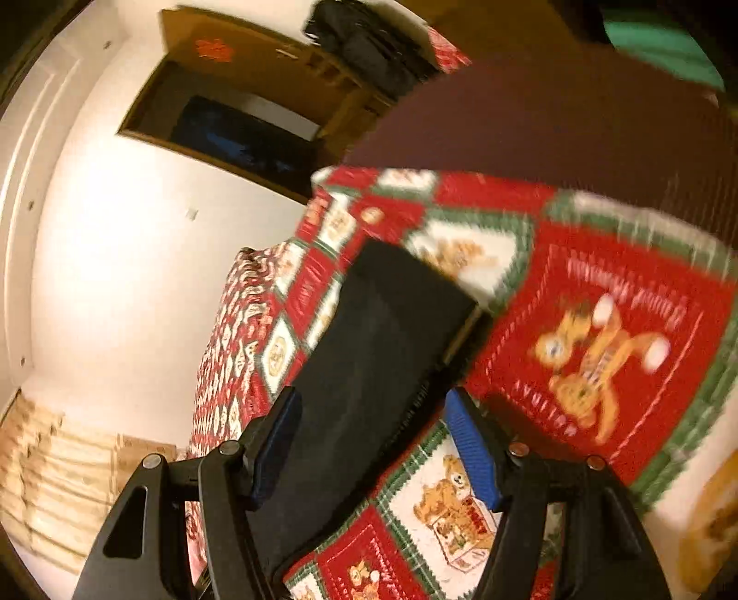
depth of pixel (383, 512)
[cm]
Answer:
13.4
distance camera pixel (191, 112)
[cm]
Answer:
234.3
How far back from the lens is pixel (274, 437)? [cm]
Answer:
8.1
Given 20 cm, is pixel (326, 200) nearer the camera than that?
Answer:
no
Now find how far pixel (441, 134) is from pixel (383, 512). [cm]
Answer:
26.2
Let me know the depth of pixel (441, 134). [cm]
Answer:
18.2
